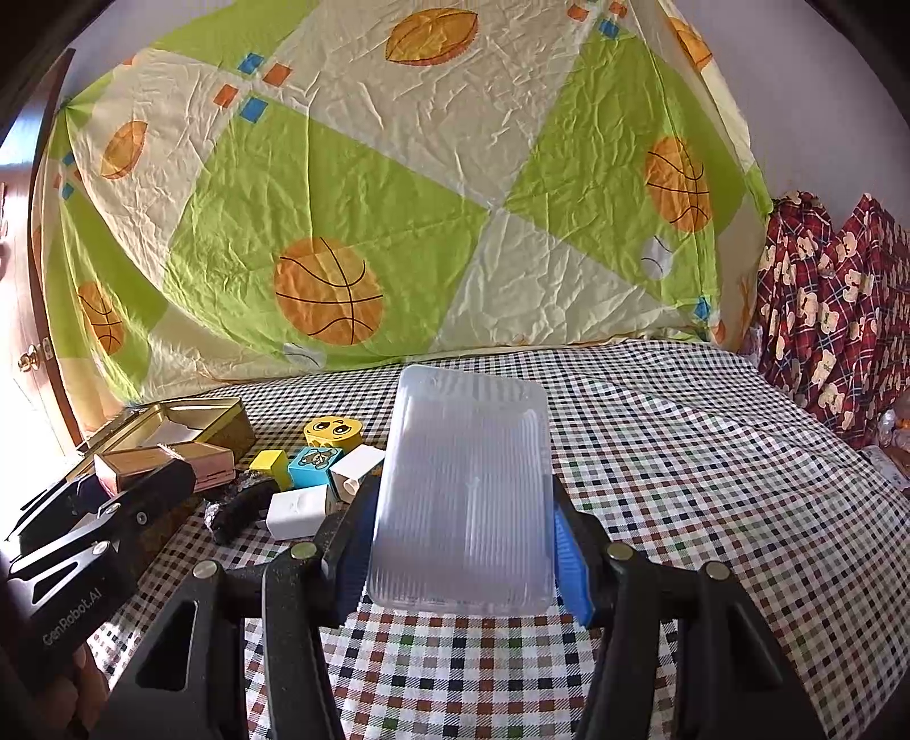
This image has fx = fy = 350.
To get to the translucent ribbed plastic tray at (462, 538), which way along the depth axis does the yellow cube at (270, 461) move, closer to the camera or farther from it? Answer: closer
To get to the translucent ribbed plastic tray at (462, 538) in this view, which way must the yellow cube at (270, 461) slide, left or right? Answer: right
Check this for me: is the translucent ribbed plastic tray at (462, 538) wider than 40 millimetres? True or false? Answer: true
